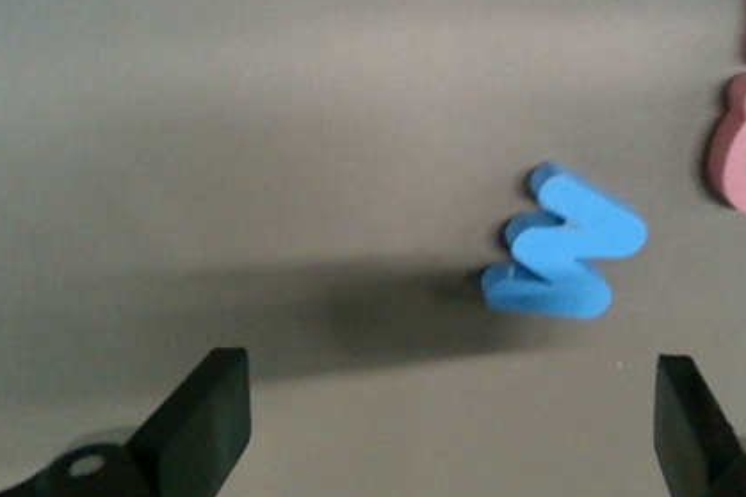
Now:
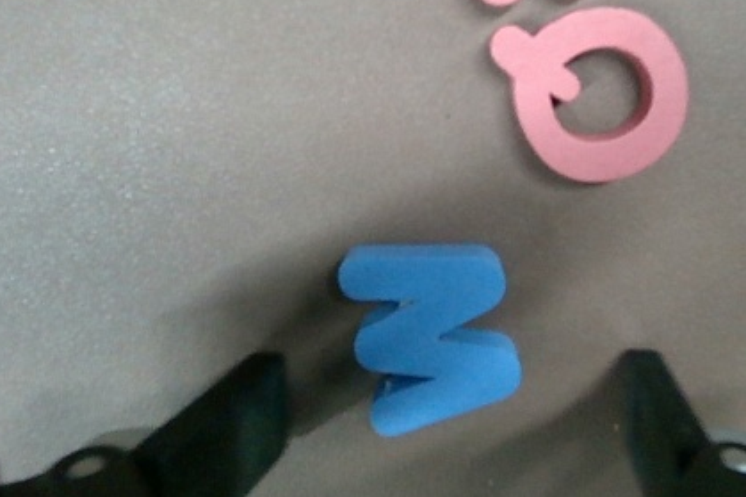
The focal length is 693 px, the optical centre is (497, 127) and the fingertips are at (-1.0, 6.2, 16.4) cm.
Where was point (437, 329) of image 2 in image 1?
[577, 252]
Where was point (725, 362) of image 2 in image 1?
[709, 355]
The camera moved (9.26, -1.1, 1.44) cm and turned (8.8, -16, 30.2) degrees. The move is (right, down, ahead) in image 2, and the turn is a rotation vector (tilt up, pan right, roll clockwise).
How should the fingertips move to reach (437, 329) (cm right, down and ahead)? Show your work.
In image 1: (577, 252)
Lens distortion: small
Without the rotation = (577, 252) rotated by (-8.8, 16, -30.2) degrees = (874, 258)
Parallax in x = 874 − 437 = 437 px
Pixels from centre = 874 − 497 = 377 px
Depth = (focal length × move right − pixels from centre × move ahead) / parallax = (693 × 9.26 − 377 × 1.44) / 437 = (6417.18 − 542.88) / 437 = 5874.3 / 437 = 13.4 cm
Right of the camera = (x − centre x) × depth / focal length = (437 − 497) × 13.4 / 693 = -1.2 cm
Down from the camera = (y − centre y) × depth / focal length = (329 − 127) × 13.4 / 693 = 3.9 cm
From the fingertips = (right, down, depth) − fingertips = (-1.2, 3.9, 13.4) − (-1.0, 6.2, 16.4) = (-0.2, -2.3, -3.0) cm
Between the fingers? no
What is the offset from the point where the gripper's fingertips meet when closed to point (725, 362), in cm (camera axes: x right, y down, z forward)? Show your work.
In image 1: (709, 355)
Lens distortion: small
Without the rotation = (709, 355) rotated by (-8.8, 16, -30.2) degrees = (1103, 294)
Parallax in x = 1103 − 725 = 378 px
Pixels from centre = 1103 − 497 = 606 px
Depth = (focal length × move right − pixels from centre × move ahead) / parallax = (693 × 9.26 − 606 × 1.44) / 378 = (6417.18 − 872.64) / 378 = 5544.54 / 378 = 14.7 cm
Right of the camera = (x − centre x) × depth / focal length = (725 − 497) × 14.7 / 693 = 4.8 cm
Down from the camera = (y − centre y) × depth / focal length = (362 − 127) × 14.7 / 693 = 5.0 cm
From the fingertips = (right, down, depth) − fingertips = (4.8, 5.0, 14.7) − (-1.0, 6.2, 16.4) = (5.8, -1.2, -1.7) cm
Between the fingers? no
